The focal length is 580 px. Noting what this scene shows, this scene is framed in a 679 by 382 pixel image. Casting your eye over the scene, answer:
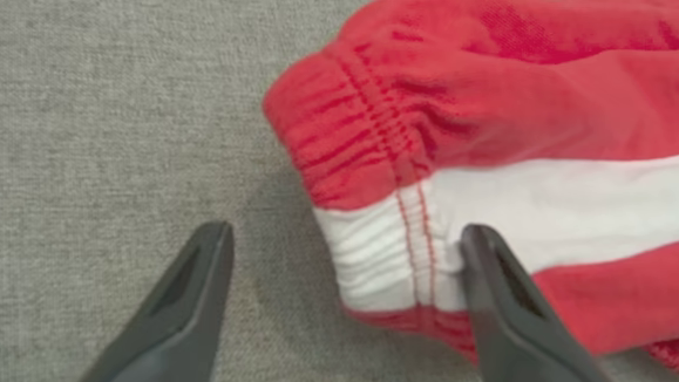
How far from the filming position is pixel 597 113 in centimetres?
13.1

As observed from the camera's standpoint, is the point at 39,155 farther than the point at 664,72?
No

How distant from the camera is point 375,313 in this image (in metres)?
0.102

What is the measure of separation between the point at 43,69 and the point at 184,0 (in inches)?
1.81

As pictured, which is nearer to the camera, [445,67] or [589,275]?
[445,67]

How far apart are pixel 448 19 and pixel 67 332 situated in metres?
0.100

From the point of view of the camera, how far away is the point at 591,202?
13.3cm

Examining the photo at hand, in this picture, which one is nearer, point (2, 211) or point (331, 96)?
point (331, 96)

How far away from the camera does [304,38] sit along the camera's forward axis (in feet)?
0.568

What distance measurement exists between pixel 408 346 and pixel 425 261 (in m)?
0.044

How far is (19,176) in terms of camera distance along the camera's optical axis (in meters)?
0.122

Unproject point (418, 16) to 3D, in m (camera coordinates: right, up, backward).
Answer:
(0.016, 0.035, -0.117)

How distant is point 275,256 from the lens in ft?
0.440

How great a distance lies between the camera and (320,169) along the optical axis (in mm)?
96

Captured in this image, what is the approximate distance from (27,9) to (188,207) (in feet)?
0.223

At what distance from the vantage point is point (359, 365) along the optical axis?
12.9cm

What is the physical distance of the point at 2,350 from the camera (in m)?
0.105

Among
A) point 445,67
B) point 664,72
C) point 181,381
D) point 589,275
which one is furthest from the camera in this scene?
point 664,72

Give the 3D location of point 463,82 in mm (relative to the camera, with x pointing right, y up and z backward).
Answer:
(22, 19, -103)

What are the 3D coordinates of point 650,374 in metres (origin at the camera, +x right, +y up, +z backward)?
(0.087, -0.052, -0.159)

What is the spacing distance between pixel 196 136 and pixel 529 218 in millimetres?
81

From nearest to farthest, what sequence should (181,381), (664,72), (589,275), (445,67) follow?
1. (181,381)
2. (445,67)
3. (589,275)
4. (664,72)

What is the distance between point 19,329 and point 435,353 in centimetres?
9.1
